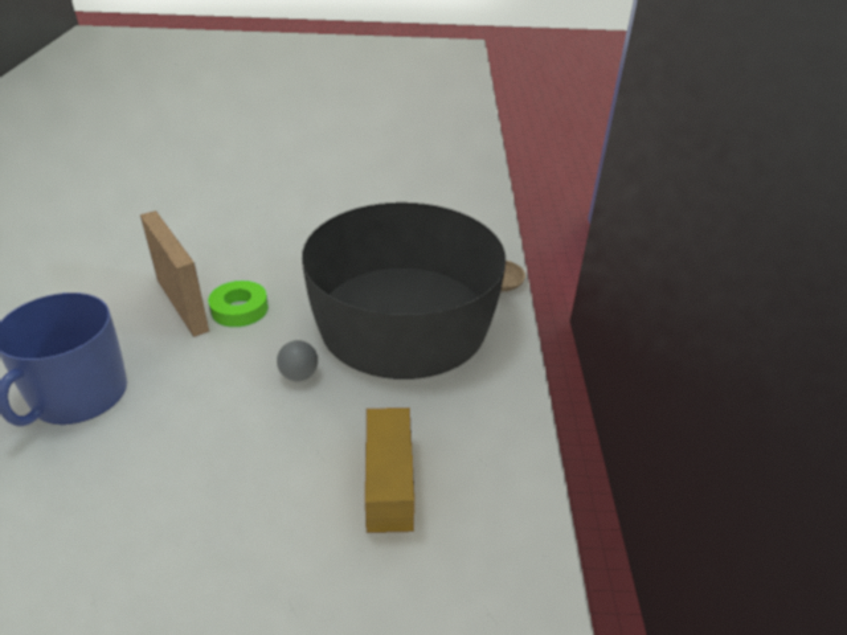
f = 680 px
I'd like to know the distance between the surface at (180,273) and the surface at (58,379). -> 15.7 cm
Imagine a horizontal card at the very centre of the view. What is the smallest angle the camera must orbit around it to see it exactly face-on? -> 51°
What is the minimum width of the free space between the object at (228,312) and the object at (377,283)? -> 5.8 cm
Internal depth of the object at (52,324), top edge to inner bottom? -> 8.2 cm
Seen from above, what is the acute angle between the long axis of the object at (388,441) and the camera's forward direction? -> 4°
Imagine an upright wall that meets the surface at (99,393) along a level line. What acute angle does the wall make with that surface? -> 4°
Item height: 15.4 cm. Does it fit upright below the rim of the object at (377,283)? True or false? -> False
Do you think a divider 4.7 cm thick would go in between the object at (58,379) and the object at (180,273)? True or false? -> True
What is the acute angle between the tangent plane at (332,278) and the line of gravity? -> 11°
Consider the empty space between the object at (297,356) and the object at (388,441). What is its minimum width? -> 9.4 cm
